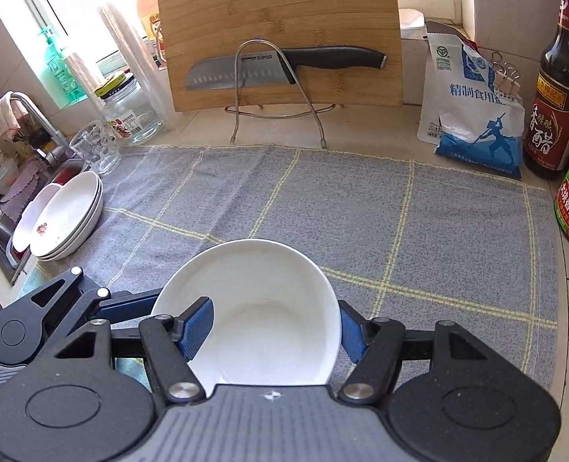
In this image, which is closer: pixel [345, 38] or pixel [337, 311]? pixel [337, 311]
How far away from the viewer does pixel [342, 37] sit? approx. 28.2 centimetres
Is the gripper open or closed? It is open, with its two fingers apart on either side of a white bowl.
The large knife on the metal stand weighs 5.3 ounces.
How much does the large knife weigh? 5.3 ounces
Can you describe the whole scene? A black gripper is at a kitchen counter covered by a grey cloth with yellow lines, with a white bowl between its fingers. Behind it are a large knife on a metal stand, a wooden board, a white and blue packet and a dark bottle. On the left are white dishes, a glass mug, a glass jar and a tap.
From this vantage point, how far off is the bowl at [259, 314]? approx. 15.2 centimetres
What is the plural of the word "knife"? The plural of "knife" is "knives".
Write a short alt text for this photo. A black robotic gripper with a white bowl between its fingers, over a grey cloth on a kitchen counter.
